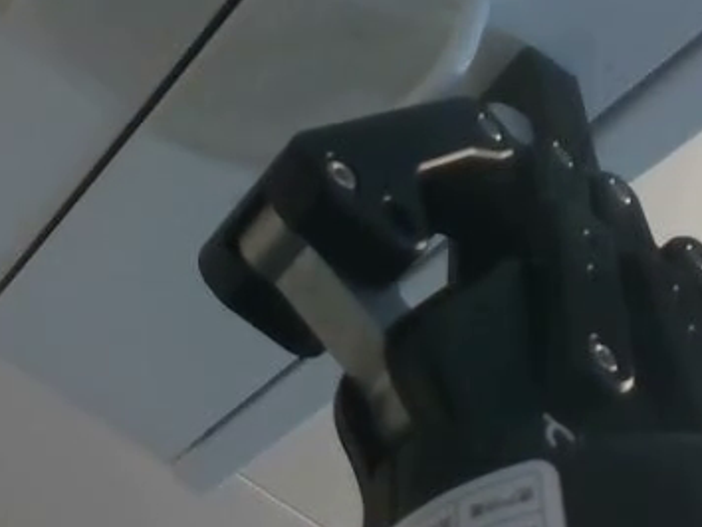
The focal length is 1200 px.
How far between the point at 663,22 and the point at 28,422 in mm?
1169

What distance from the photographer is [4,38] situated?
29.9 cm

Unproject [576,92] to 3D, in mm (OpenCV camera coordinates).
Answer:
(46, -35, 248)

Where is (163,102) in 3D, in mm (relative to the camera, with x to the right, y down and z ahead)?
(-46, -40, 299)

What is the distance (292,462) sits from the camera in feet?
4.416

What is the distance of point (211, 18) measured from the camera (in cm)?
28.0

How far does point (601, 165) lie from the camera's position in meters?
0.276

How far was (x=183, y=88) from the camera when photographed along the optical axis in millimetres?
295

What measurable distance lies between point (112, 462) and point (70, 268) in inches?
40.65

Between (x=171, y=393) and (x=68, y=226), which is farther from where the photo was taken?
(x=171, y=393)

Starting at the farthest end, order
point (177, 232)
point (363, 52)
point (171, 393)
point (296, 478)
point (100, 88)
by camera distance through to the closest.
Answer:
point (296, 478) → point (171, 393) → point (177, 232) → point (100, 88) → point (363, 52)

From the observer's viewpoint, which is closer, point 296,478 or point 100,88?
point 100,88

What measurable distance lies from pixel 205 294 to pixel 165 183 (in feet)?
0.130

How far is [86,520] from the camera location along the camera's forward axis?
136.8 centimetres

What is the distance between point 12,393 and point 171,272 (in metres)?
1.025

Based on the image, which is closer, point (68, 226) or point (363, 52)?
point (363, 52)

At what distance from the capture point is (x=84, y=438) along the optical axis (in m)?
1.329

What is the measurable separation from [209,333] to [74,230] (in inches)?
1.91

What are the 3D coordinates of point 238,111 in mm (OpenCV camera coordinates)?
(-27, -37, 295)

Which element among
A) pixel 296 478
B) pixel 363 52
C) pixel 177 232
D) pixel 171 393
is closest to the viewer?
pixel 363 52

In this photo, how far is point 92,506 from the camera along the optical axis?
136.2 cm

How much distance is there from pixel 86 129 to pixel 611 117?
134mm

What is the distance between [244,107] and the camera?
29.4cm
